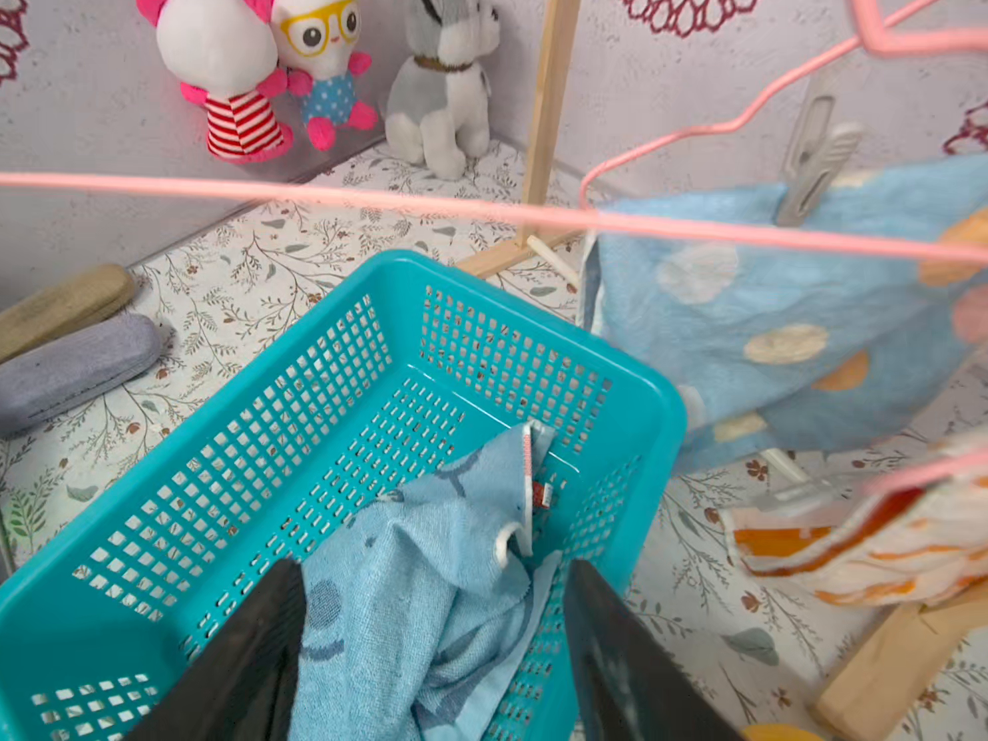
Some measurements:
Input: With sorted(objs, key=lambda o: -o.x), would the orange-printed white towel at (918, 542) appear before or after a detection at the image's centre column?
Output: before
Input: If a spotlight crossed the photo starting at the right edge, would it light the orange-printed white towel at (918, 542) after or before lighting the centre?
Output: before
